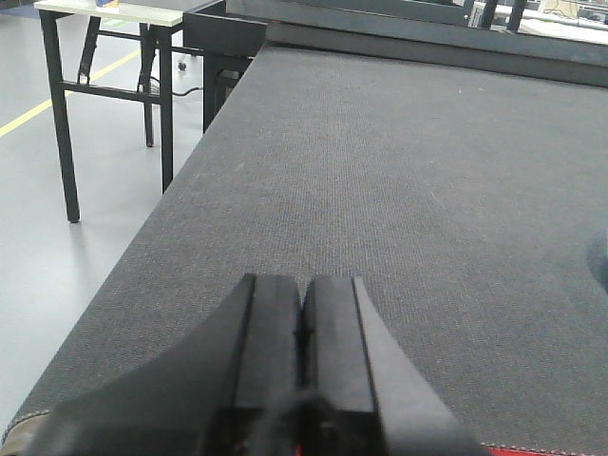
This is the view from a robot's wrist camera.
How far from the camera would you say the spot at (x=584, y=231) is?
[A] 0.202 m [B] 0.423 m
[B] 0.423 m
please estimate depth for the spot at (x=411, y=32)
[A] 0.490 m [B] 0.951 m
[B] 0.951 m
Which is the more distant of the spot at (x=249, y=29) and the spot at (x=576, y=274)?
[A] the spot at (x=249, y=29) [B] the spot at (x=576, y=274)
[A] the spot at (x=249, y=29)
